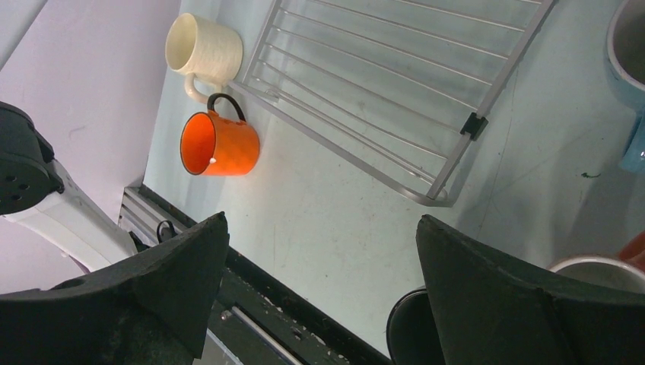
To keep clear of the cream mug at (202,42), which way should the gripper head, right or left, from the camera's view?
Right.
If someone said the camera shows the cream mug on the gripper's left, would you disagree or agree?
Agree.
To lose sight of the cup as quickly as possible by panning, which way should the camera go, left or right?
Right.
